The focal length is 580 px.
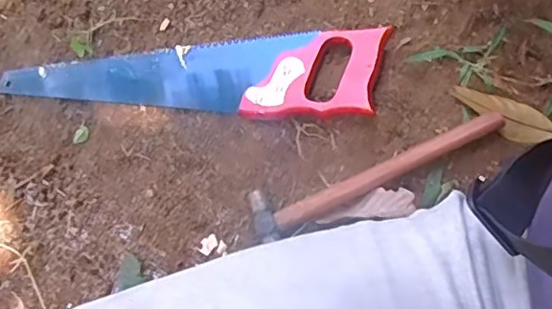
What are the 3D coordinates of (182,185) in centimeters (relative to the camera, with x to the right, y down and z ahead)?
(-9.6, 3.1, 59.7)

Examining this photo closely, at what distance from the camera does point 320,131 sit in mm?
567

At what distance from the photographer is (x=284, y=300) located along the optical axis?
0.399m

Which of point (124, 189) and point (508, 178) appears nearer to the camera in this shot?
point (508, 178)

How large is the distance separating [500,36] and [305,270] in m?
0.314

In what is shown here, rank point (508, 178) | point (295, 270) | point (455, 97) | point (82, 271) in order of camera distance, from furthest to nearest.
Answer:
point (82, 271) > point (455, 97) > point (295, 270) > point (508, 178)

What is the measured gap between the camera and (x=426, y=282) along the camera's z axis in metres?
0.384

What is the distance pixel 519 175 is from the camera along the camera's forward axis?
359 millimetres

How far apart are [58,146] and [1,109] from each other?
0.103 metres

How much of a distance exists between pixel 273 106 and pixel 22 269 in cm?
33.6

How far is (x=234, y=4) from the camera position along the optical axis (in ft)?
2.066

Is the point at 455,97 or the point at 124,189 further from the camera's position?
the point at 124,189

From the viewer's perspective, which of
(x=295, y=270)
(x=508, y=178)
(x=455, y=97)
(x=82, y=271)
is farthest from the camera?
(x=82, y=271)

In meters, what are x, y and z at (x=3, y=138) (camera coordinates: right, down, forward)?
(-0.331, -0.020, 0.707)

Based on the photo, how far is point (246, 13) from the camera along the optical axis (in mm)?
624

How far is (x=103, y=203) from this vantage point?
62.9cm

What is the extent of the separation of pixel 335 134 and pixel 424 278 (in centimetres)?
20.8

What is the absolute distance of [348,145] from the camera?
0.558 m

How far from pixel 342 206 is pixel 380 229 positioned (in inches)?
4.79

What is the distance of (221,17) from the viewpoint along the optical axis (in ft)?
2.070

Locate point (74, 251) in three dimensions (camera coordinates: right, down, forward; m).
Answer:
(-0.214, 0.102, 0.622)

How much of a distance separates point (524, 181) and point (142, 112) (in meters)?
0.415

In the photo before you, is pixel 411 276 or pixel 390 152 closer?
pixel 411 276
